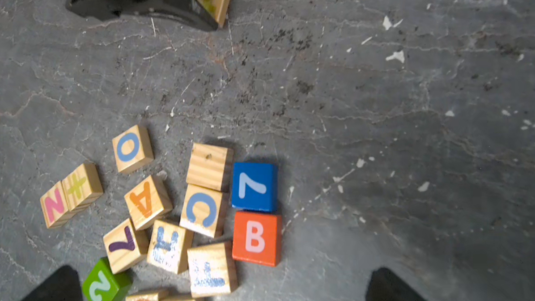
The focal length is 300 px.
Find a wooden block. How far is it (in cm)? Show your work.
Position in the image: (212, 271)
Edge pixels: (190, 271), (235, 266)
Size in the image = √((235 - 190)² + (271 - 266)²) = 45 px
Physical size ≈ 3.2 cm
Distance from the camera = focal length · physical size / size in the image = 300 · 3.2 / 45 = 21.3 cm
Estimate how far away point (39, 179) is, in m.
0.314
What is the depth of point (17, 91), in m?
0.365
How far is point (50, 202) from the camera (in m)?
0.280
